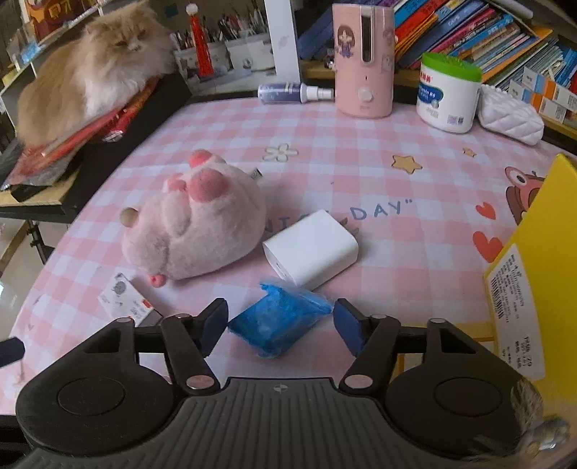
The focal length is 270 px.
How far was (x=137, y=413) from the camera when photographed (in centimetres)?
4.2

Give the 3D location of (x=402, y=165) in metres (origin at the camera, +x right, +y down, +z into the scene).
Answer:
(0.132, -0.079, 0.258)

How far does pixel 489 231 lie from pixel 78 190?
0.49 m

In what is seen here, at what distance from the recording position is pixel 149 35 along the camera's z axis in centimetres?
31.5

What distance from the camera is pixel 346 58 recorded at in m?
0.28

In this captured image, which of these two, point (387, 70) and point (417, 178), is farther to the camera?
point (387, 70)

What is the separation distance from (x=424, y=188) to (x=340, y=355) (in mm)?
179

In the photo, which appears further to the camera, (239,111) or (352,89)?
(239,111)

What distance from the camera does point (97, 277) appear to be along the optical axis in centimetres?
21.2

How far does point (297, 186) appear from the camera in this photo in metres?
0.25

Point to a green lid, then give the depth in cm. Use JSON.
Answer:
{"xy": [452, 67], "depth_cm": 23.2}

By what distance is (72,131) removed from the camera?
1.078ft

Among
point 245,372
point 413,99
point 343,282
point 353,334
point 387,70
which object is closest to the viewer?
point 353,334

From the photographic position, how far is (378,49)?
0.827ft

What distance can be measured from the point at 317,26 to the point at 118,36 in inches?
13.36

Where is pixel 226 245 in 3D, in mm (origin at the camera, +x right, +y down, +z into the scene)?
(-32, 3, 167)

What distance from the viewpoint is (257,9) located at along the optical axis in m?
0.46

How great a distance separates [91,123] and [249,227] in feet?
1.24
